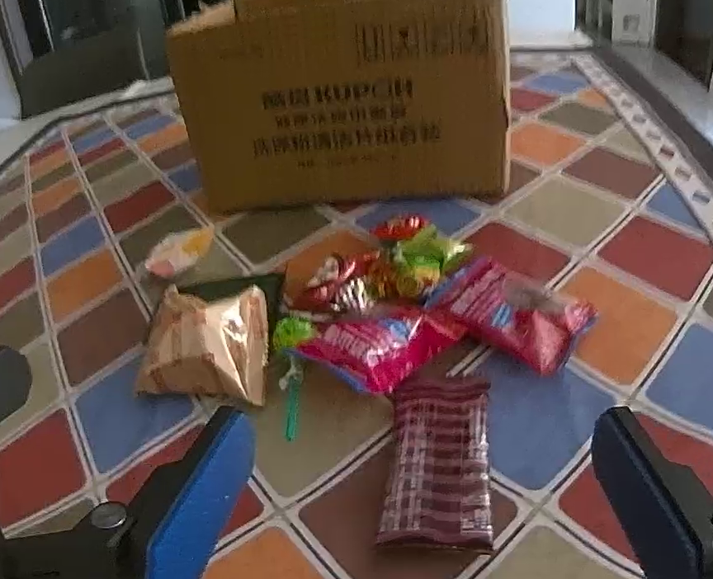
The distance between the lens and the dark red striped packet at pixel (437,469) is 0.195 m.
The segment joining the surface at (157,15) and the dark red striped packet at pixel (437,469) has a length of 1.920 m.
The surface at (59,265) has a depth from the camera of 0.397 m.
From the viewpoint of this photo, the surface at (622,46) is 2.898 m away.
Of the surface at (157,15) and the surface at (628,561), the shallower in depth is the surface at (628,561).
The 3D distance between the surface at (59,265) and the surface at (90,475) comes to 0.237 m.
